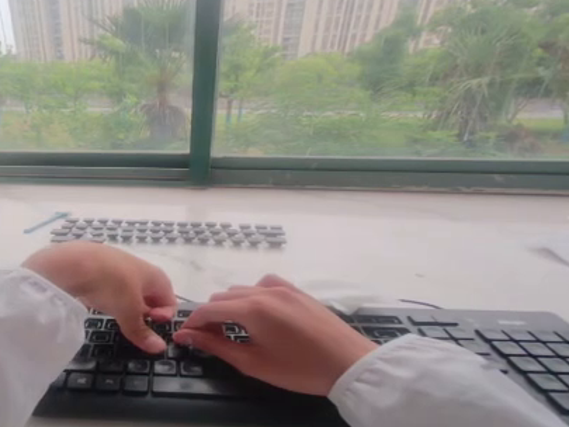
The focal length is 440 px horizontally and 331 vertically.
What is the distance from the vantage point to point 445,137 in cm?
721.7

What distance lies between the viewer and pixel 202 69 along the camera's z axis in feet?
2.412

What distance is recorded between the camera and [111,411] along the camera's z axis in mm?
256

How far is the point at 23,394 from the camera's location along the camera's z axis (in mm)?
199

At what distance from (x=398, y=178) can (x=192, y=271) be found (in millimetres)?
563

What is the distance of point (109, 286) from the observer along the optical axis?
0.268m

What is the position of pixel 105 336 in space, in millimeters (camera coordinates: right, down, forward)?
(-138, 130, 318)

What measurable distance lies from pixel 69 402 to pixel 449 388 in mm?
219

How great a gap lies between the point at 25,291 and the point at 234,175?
27.47 inches

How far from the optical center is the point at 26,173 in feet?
2.918

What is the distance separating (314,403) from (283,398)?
20mm

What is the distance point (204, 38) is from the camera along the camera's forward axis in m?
0.733

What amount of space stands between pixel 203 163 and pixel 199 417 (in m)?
0.658

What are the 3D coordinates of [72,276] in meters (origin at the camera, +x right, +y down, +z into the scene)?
(-0.124, 0.050, 0.236)

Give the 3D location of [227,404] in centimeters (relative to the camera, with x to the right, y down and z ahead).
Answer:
(-3.6, 16.8, 28.5)

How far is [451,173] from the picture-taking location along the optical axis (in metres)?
0.944

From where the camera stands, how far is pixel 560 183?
39.23 inches
